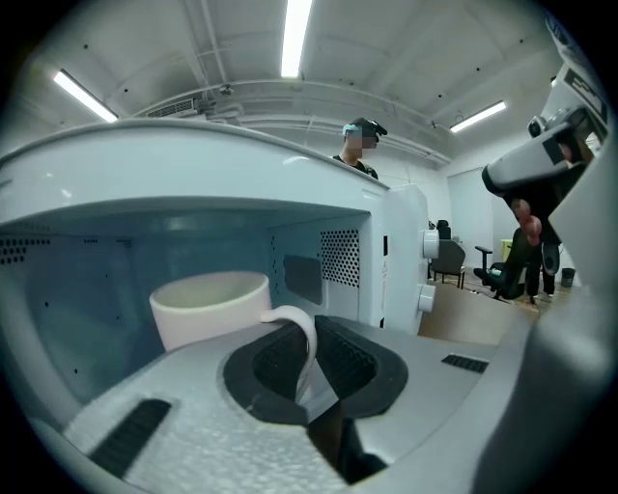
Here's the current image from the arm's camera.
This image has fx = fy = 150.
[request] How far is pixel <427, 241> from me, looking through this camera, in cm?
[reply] 15.8 centimeters
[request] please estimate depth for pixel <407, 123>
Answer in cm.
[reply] 222.3 centimeters
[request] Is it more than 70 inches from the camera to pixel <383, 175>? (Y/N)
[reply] Y
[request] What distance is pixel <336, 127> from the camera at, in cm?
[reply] 200.8 centimeters
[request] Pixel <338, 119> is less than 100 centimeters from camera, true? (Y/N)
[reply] N
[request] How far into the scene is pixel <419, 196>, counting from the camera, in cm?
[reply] 15.0 centimeters
